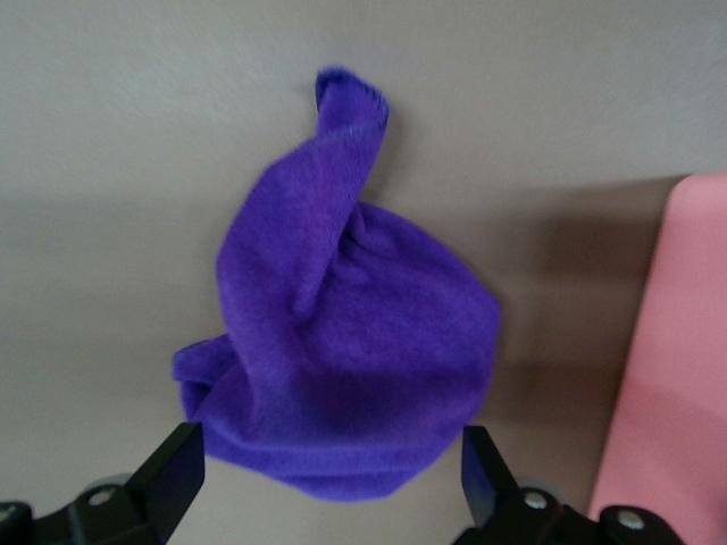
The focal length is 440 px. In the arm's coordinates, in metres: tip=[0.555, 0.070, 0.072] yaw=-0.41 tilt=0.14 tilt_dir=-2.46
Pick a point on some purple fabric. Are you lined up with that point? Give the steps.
Purple fabric: pixel (347, 374)
Going straight down, the gripper lands at: (350, 366)
Offset right in the picture ≈ -0.002 m
Offset up in the picture ≈ -0.003 m
Picture right, in the arm's axes = (cos(yaw), sin(yaw)) = (cos(-0.41), sin(-0.41)) = (0.917, -0.399)
Picture up, in the arm's axes = (-sin(yaw), cos(yaw)) = (0.399, 0.917)
Move = offset right × picture right + offset up × picture up = -0.002 × (0.917, -0.399) + (-0.003) × (0.399, 0.917) = (-0.003, -0.002) m
Goal = tip + move = (0.555, 0.070) + (-0.003, -0.002) = (0.552, 0.068) m
Length of the move = √((-0.003)² + (-0.002)²) = 0.004 m
Lined up (within 0.02 m)? 0.004 < 0.02, so yes
